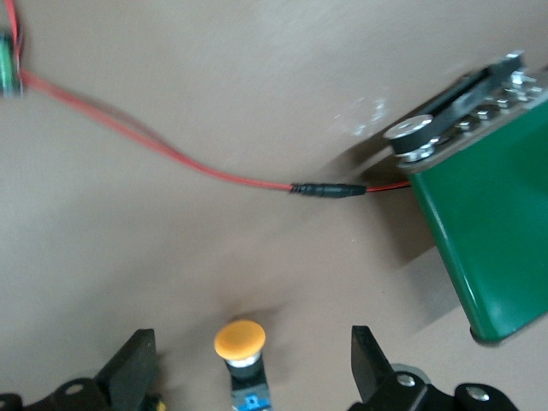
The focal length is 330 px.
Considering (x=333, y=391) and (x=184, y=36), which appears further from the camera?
(x=333, y=391)

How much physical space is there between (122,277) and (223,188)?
10.3 cm

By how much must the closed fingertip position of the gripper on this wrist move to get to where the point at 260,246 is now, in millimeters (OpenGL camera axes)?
(-2, 33, -101)

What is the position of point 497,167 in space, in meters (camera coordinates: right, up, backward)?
(0.142, 0.027, -0.211)

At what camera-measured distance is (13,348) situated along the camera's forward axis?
0.812 ft

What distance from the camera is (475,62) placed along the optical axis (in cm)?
26.3

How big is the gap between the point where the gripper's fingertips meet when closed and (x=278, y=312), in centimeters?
12.2

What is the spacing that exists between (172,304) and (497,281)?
0.242 m

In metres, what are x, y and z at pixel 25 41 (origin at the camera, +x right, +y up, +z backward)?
(-0.156, 0.104, -0.205)

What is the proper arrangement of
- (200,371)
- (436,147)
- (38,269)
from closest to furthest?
(436,147) < (38,269) < (200,371)

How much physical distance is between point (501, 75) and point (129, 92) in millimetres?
253

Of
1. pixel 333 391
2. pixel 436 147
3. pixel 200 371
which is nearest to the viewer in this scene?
pixel 436 147

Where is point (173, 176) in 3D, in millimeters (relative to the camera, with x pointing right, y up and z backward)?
(-75, 24, -241)

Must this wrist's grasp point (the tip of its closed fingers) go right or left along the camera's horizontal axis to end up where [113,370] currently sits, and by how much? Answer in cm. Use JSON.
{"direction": "left", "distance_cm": 4.6}

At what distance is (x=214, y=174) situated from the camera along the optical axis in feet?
0.805

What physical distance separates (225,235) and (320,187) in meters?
0.083

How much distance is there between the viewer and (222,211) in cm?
25.3

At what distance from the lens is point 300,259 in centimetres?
27.5

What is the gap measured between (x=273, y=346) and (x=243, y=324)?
45 millimetres

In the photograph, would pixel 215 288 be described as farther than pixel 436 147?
Yes

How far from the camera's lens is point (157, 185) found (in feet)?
0.787

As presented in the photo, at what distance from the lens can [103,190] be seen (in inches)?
9.21

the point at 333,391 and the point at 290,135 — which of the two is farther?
the point at 333,391

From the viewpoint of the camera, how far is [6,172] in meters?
0.220

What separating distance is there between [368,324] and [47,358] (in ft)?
0.872

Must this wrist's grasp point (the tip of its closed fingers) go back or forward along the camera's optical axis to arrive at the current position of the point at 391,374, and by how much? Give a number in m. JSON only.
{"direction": "back", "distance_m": 0.055}

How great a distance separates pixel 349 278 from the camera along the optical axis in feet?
0.944
